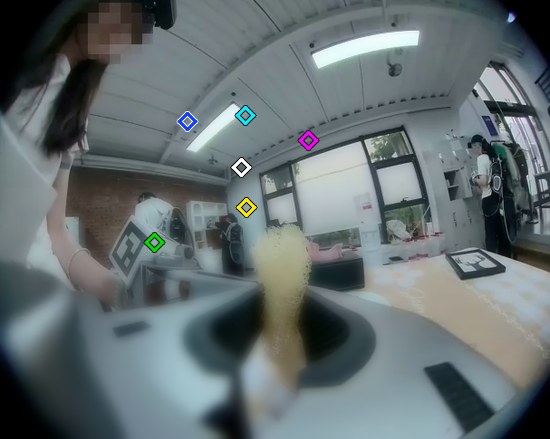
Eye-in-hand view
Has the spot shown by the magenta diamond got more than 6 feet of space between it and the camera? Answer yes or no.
Yes.
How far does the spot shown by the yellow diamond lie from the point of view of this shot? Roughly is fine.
12 feet.
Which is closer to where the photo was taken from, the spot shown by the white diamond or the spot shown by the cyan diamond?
The spot shown by the cyan diamond.
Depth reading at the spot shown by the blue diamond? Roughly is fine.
5 feet.
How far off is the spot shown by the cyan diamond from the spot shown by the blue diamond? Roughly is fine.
3 feet.
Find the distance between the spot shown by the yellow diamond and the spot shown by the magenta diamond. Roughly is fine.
8 feet.
